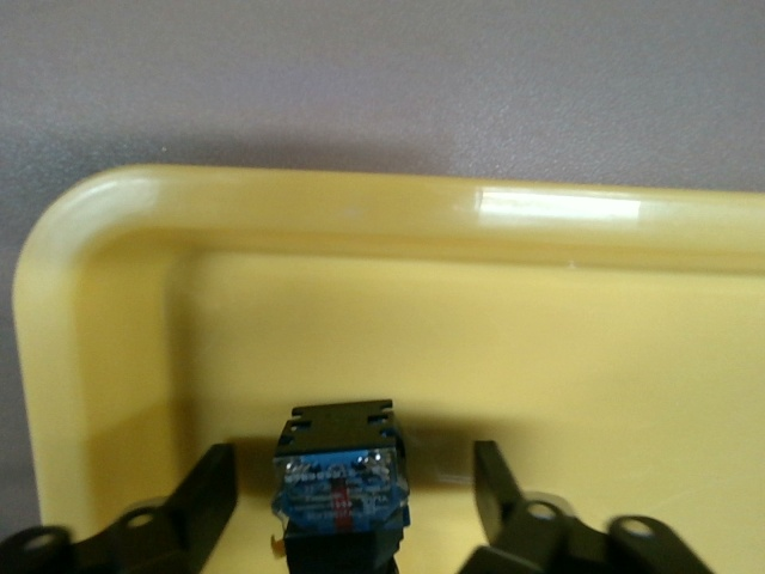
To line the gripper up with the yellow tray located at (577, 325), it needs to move 0.071 meters right.
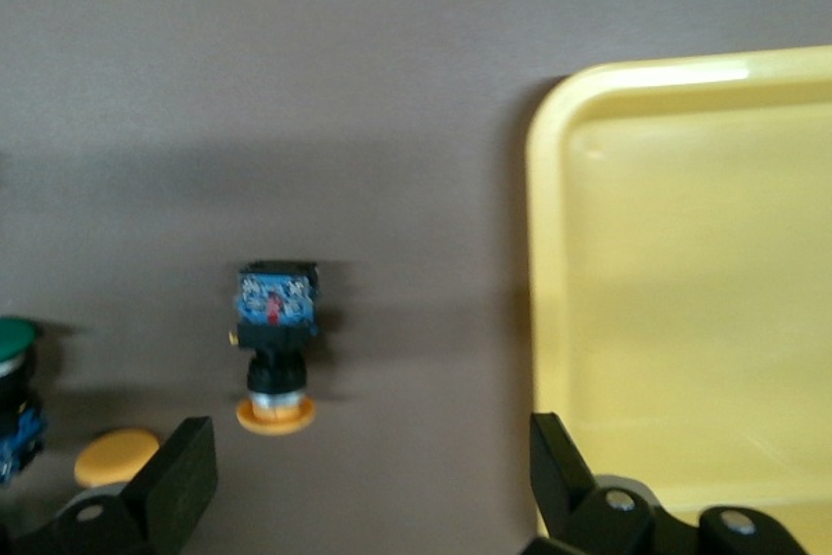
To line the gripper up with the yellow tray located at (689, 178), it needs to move 0.151 meters right.
